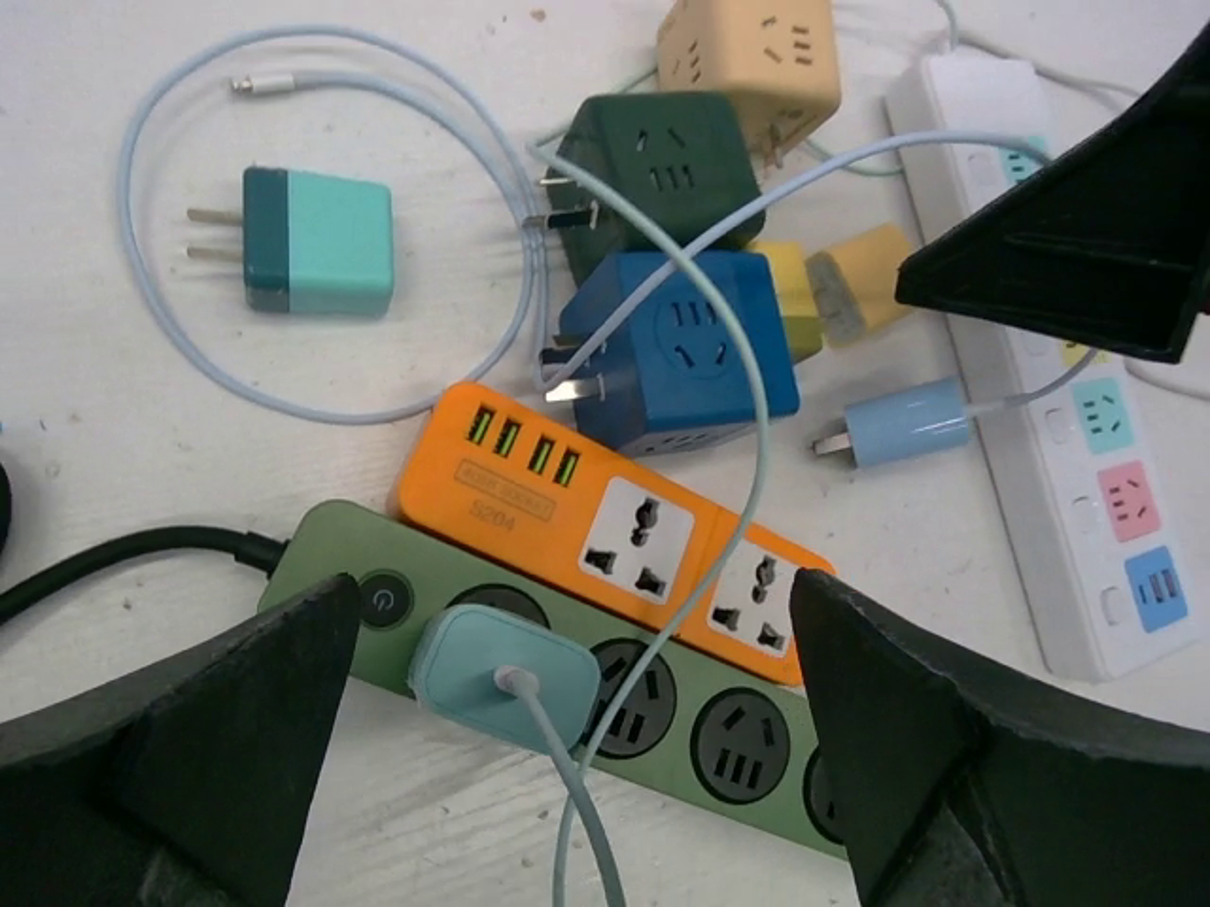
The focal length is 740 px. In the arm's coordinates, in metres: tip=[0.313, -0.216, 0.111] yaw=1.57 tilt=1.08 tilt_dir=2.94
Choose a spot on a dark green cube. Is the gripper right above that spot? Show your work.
Dark green cube: pixel (670, 150)
Spot straight below the gripper: (493, 590)
Error right in the picture ~ 0.050 m
Error up in the picture ~ 0.146 m
Picture right, in the arm's axes = (cos(yaw), sin(yaw)) = (cos(1.57), sin(1.57)) = (0.001, 1.000)
Picture up, in the arm's axes = (-sin(yaw), cos(yaw)) = (-1.000, 0.001)
Move = error right * picture right + error up * picture up = 0.050 * (0.001, 1.000) + 0.146 * (-1.000, 0.001) = (-0.146, 0.050) m
Target = tip + move = (0.313, -0.216) + (-0.146, 0.050) = (0.167, -0.166) m
Length of the move = sqrt((-0.146)**2 + 0.050**2) = 0.154 m
Lined up (within 0.02 m)? 0.154 >= 0.02, so no
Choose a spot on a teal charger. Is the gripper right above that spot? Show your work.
Teal charger: pixel (473, 641)
Spot straight below the gripper: (493, 590)
Error right in the picture ~ -0.014 m
Error up in the picture ~ -0.013 m
Picture right, in the arm's axes = (cos(yaw), sin(yaw)) = (cos(1.57), sin(1.57)) = (0.001, 1.000)
Picture up, in the arm's axes = (-sin(yaw), cos(yaw)) = (-1.000, 0.001)
Move = error right * picture right + error up * picture up = -0.014 * (0.001, 1.000) + (-0.013) * (-1.000, 0.001) = (0.013, -0.014) m
Target = tip + move = (0.313, -0.216) + (0.013, -0.014) = (0.326, -0.230) m
Length of the move = sqrt(0.013**2 + (-0.014)**2) = 0.019 m
Lined up (within 0.02 m)? 0.019 < 0.02, so yes
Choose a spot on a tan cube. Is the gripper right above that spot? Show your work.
Tan cube: pixel (762, 51)
Spot straight below the gripper: (493, 590)
Error right in the picture ~ 0.090 m
Error up in the picture ~ 0.198 m
Picture right, in the arm's axes = (cos(yaw), sin(yaw)) = (cos(1.57), sin(1.57)) = (0.001, 1.000)
Picture up, in the arm's axes = (-sin(yaw), cos(yaw)) = (-1.000, 0.001)
Move = error right * picture right + error up * picture up = 0.090 * (0.001, 1.000) + 0.198 * (-1.000, 0.001) = (-0.198, 0.090) m
Target = tip + move = (0.313, -0.216) + (-0.198, 0.090) = (0.115, -0.126) m
Length of the move = sqrt((-0.198)**2 + 0.090**2) = 0.217 m
Lined up (within 0.02 m)? 0.217 >= 0.02, so no
